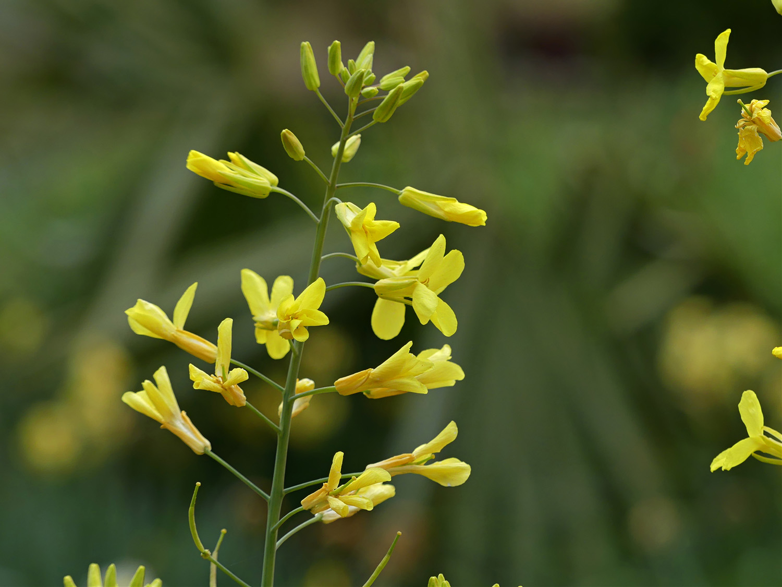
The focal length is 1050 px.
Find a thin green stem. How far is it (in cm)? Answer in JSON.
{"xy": [239, 475], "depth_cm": 18.9}
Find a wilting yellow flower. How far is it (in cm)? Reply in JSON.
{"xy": [426, 454], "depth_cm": 20.1}
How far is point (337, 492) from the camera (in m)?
0.18
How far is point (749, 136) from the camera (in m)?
0.19
